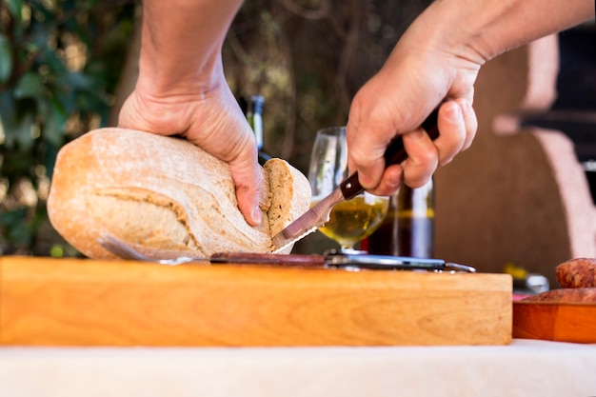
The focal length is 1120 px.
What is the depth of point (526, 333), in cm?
98.9
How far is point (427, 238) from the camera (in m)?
1.529
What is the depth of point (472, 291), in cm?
90.1
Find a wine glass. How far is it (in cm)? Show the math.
Position in the image: (329, 179)
Opposite edges: (319, 129), (360, 240)
Size in pixels = sqrt((360 - 319)**2 + (240 - 129)**2) = 118 px
Physical size ~ 14.0 cm
Distance = focal length * physical size / size in pixels = 1120 * 14.0 / 118 = 132.9 cm
